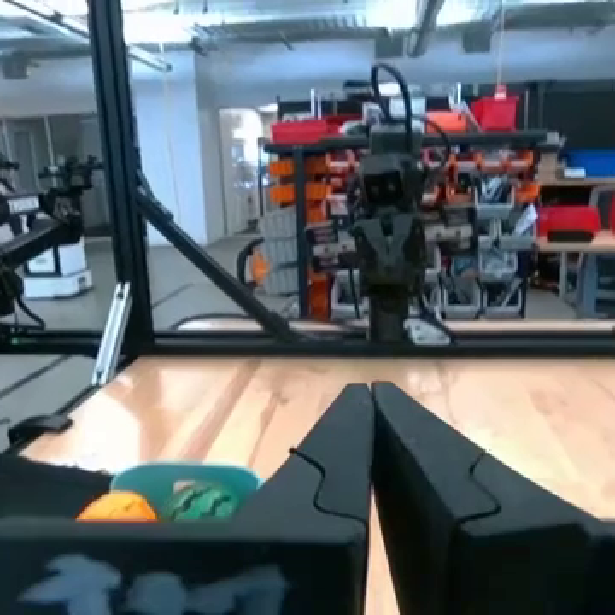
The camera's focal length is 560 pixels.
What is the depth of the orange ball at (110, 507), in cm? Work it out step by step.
Physical size ≈ 3.5 cm
Endpoints: (87, 507), (151, 507)
Size in the image = 151 - 87 = 64 px
Depth = focal length · physical size / size in the image = 560 · 3.5 / 64 = 30.6 cm
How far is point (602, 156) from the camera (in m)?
3.595
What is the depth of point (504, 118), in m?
2.130
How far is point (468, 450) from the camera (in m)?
0.074
